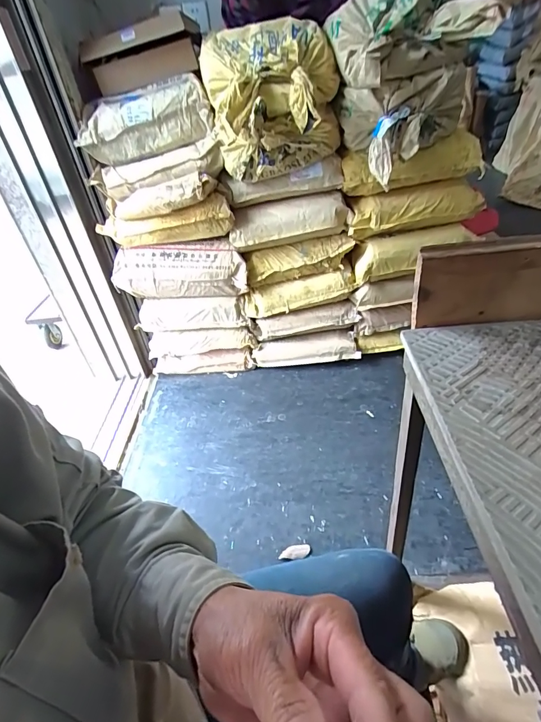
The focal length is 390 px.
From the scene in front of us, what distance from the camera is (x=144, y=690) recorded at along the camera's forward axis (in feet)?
1.02

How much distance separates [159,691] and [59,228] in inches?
53.75

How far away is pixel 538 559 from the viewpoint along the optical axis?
0.867 feet

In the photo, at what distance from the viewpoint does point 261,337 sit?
60.74 inches

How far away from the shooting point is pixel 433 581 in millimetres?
842

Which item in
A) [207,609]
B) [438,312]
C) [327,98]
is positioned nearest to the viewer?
[207,609]

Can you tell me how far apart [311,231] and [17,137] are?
0.90 meters

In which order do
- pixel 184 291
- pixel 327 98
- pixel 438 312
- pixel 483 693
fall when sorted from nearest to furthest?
pixel 438 312 < pixel 483 693 < pixel 327 98 < pixel 184 291

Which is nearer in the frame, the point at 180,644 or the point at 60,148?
the point at 180,644

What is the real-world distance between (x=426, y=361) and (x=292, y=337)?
112.2 cm

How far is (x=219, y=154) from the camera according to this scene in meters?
1.18

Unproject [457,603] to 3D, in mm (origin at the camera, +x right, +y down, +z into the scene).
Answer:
(362, 469, 762)

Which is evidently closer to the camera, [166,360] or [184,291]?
[184,291]

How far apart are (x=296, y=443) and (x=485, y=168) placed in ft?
3.50

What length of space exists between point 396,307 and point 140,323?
95.8 cm

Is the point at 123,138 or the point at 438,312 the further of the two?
the point at 123,138

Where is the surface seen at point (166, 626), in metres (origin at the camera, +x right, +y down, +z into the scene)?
(-0.058, 0.148, 0.220)

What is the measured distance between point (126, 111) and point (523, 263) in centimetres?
114.8

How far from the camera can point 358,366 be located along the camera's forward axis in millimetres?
1568

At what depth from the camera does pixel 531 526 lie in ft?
0.92

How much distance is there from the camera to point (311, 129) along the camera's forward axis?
3.662ft

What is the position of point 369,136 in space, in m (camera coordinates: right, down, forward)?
(0.294, -0.666, 1.172)

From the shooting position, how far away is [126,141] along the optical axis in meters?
1.17
